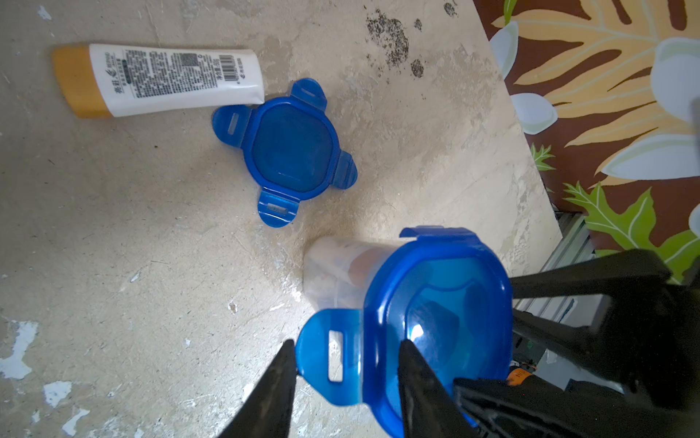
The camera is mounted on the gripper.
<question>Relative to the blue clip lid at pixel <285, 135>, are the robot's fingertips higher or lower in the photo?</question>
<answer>lower</answer>
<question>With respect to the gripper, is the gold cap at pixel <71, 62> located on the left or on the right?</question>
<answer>left</answer>
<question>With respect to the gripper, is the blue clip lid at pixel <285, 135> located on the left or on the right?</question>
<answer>left</answer>
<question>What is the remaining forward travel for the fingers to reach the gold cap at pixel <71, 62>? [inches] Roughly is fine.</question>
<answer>4</answer>
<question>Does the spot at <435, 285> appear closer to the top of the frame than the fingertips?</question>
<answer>yes</answer>
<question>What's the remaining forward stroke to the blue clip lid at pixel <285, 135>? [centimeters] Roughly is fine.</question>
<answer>16</answer>
